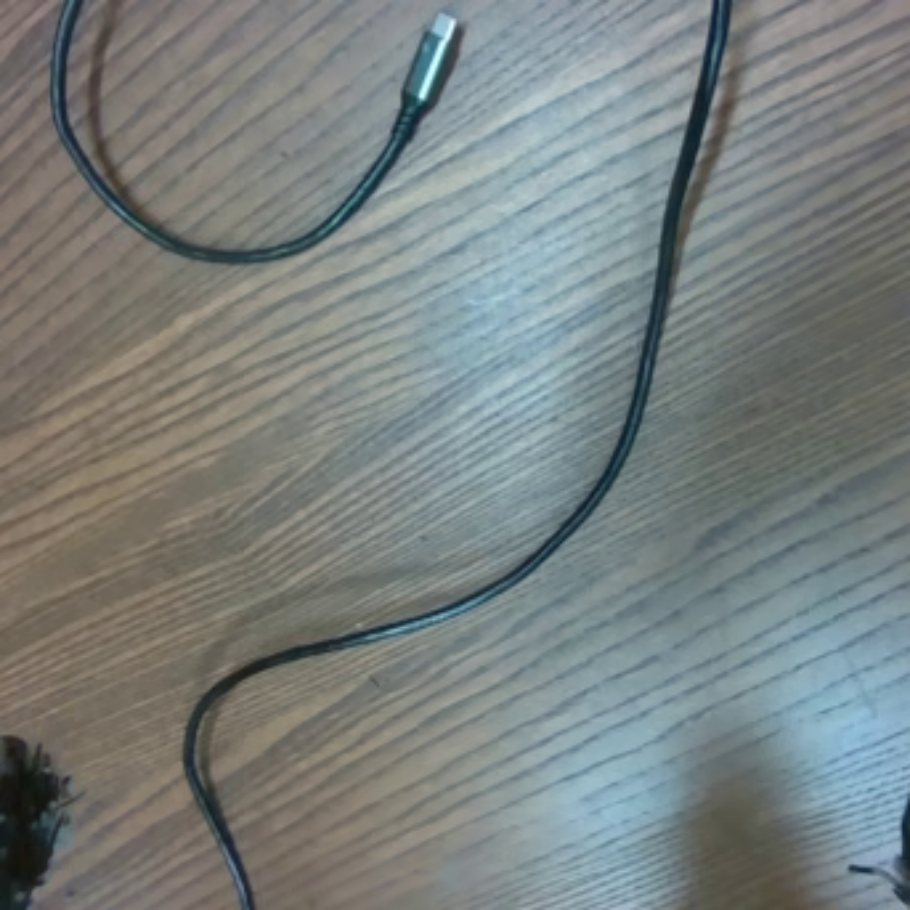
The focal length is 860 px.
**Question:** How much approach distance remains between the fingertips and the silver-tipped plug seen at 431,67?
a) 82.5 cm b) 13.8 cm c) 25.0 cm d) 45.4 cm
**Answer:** c

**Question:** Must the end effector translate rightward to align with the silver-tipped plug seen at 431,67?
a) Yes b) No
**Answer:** b

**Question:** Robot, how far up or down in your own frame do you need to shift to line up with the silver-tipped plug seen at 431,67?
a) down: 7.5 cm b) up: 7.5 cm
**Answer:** b

